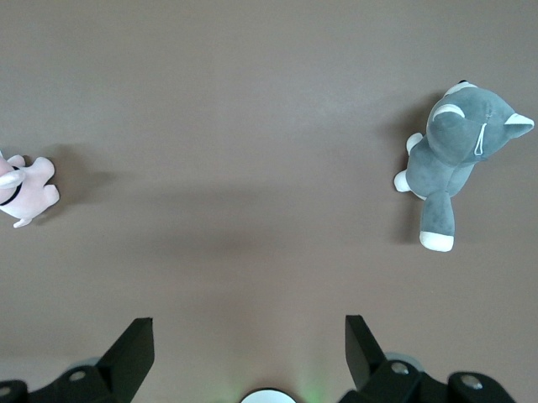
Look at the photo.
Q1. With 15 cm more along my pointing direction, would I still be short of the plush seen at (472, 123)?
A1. Yes.

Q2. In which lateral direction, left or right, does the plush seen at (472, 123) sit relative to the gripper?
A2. Right.

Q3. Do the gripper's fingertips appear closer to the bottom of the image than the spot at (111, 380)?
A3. No.

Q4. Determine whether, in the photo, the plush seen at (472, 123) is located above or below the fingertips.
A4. Above.

